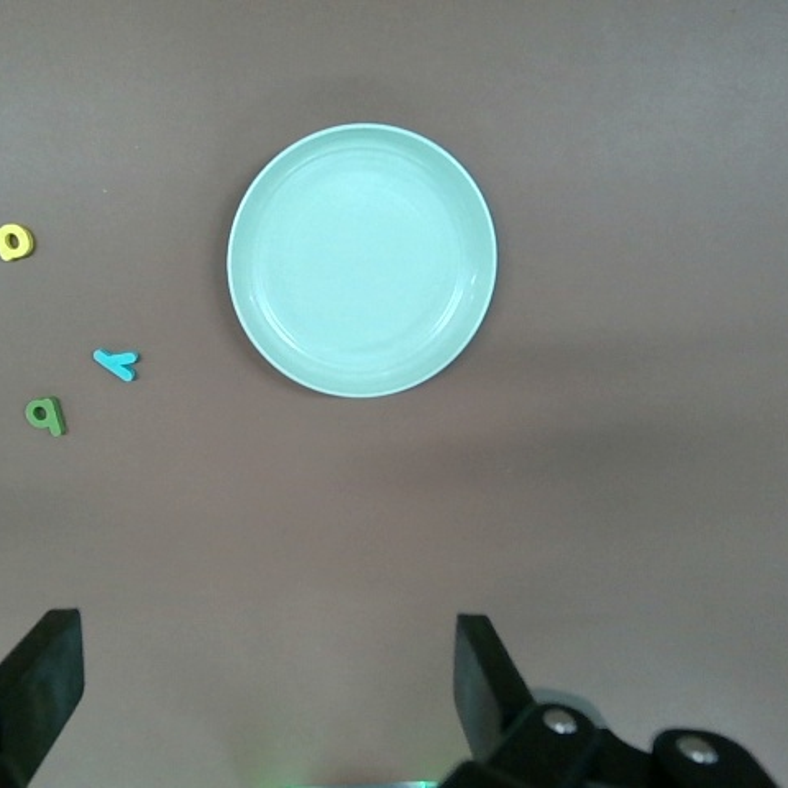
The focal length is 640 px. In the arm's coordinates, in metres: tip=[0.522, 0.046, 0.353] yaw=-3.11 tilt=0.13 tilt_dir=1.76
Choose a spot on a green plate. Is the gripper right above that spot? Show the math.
Green plate: pixel (360, 260)
Going straight down, the gripper lands at: (288, 370)
Gap right in the image: about 0.056 m
Gap up in the image: about 0.082 m
Image right, in the arm's axes = (cos(yaw), sin(yaw)) = (cos(-3.11), sin(-3.11)) = (-1.000, -0.032)
Image up, in the arm's axes = (-sin(yaw), cos(yaw)) = (0.032, -1.000)
Move = gap right * image right + gap up * image up = 0.056 * (-1.000, -0.032) + 0.082 * (0.032, -1.000) = (-0.053, -0.084) m
Goal = tip + move = (0.522, 0.046) + (-0.053, -0.084) = (0.469, -0.038) m
Length of the move = sqrt((-0.053)^2 + (-0.084)^2) = 0.099 m
Lined up (within 0.02 m)? 0.099 >= 0.02, so no
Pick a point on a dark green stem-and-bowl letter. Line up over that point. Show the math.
Dark green stem-and-bowl letter: pixel (46, 414)
Going straight down, the gripper lands at: (288, 370)
Gap right in the image: about -0.196 m
Gap up in the image: about -0.037 m
Image right, in the arm's axes = (cos(yaw), sin(yaw)) = (cos(-3.11), sin(-3.11)) = (-1.000, -0.032)
Image up, in the arm's axes = (-sin(yaw), cos(yaw)) = (0.032, -1.000)
Move = gap right * image right + gap up * image up = -0.196 * (-1.000, -0.032) + (-0.037) * (0.032, -1.000) = (0.195, 0.043) m
Goal = tip + move = (0.522, 0.046) + (0.195, 0.043) = (0.717, 0.089) m
Length of the move = sqrt(0.195^2 + 0.043^2) = 0.200 m
Lined up before moving (within 0.02 m)? 0.200 >= 0.02, so no
